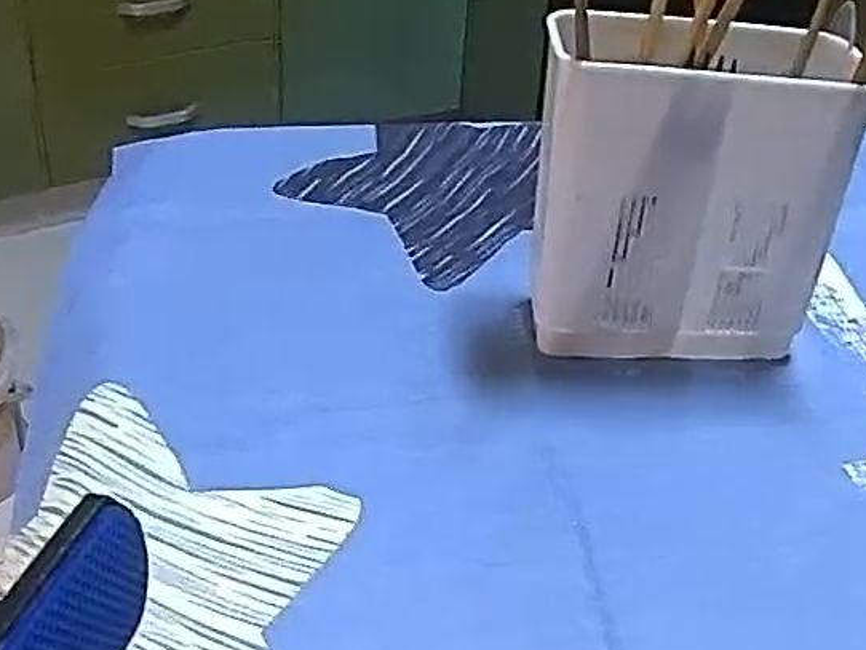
Q1. Can you see whether the worktop or the white holder is farther from the camera?
A1. The white holder.

Q2. Set the gripper width for the white holder: how wide is it (centimeters)?
A2. 13.9 cm.

Q3. distance between the worktop near (636, 626) and the white holder near (684, 211) (centimeters)?
A3. 18.2 cm.

